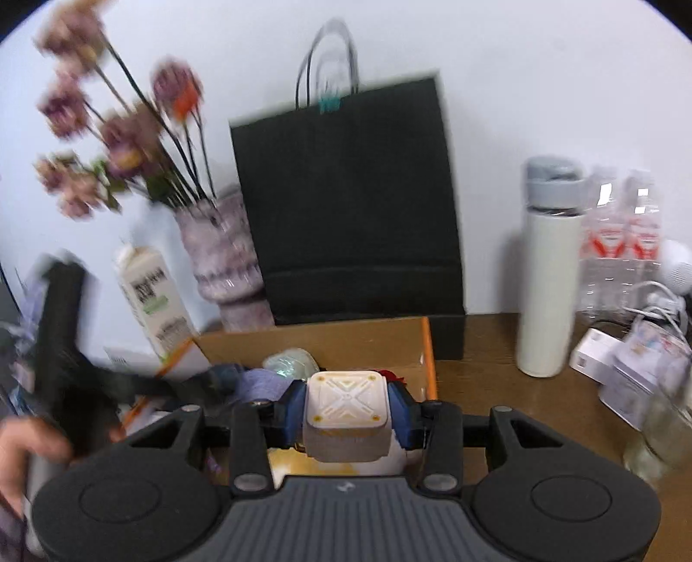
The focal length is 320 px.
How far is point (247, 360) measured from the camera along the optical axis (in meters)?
0.42

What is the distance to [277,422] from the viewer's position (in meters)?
0.09

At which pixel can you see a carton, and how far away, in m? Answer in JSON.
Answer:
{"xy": [151, 302], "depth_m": 0.397}

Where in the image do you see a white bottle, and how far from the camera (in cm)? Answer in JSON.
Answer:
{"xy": [550, 276], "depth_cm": 25.7}

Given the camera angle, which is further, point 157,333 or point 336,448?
point 157,333

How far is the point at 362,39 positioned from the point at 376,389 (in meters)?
0.41

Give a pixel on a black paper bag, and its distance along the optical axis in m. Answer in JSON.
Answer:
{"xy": [350, 203], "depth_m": 0.328}

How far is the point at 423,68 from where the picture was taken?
0.997 ft

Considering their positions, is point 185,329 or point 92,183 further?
point 185,329

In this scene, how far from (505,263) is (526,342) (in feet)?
0.48

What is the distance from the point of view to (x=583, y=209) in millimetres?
221

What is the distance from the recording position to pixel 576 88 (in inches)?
9.76

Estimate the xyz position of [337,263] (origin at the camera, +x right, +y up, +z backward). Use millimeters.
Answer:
(-12, 56, -370)

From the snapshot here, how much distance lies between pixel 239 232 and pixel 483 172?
13.02 inches

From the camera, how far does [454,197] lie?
280 mm

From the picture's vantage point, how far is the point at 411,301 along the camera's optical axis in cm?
36.3

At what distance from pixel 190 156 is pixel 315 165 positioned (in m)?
0.16

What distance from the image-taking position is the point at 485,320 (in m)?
0.43

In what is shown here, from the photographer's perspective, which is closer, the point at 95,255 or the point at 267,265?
the point at 267,265

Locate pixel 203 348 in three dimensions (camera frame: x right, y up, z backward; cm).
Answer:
(-20.7, -5.3, -42.5)
